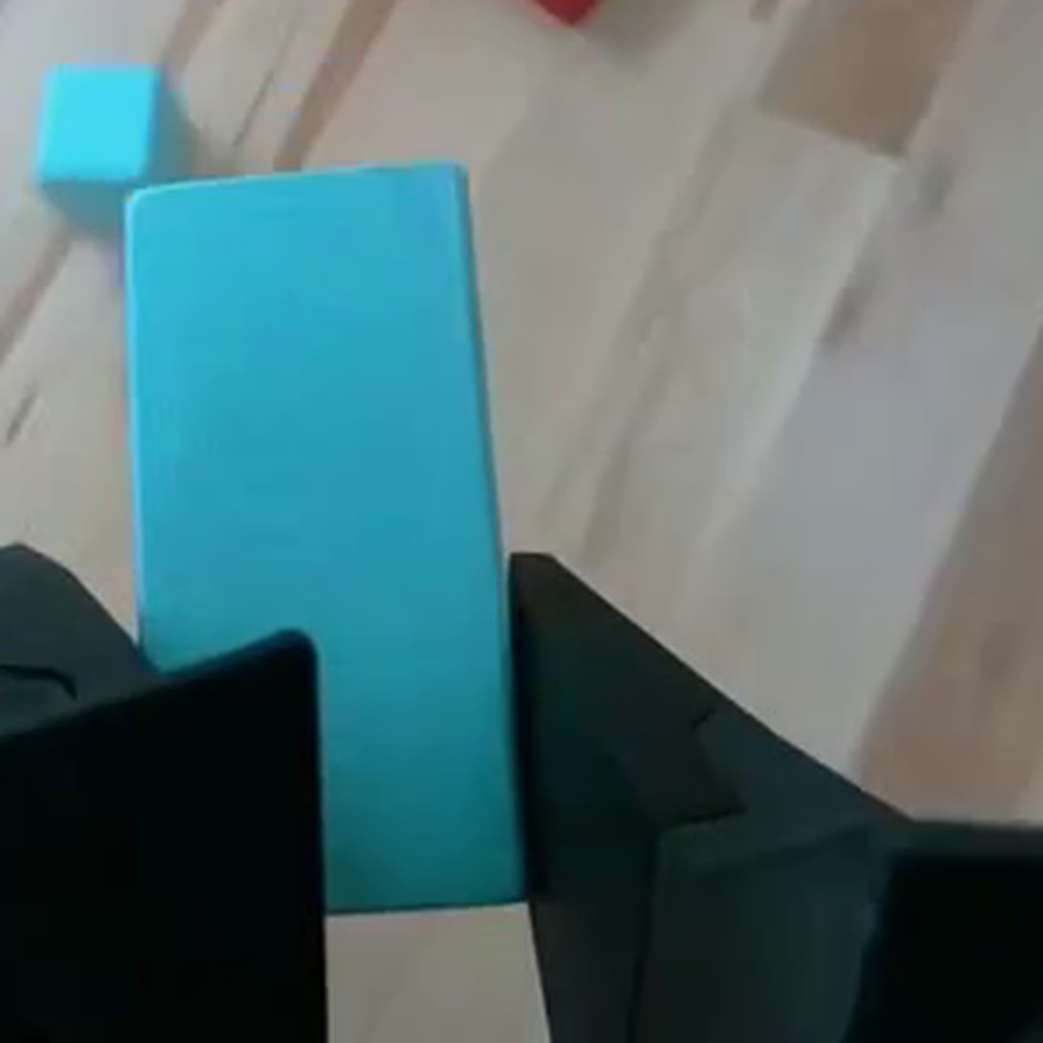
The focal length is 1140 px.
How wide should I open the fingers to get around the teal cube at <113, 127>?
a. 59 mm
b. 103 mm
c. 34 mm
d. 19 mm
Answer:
c
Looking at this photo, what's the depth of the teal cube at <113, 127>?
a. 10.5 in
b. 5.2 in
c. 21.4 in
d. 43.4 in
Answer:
a
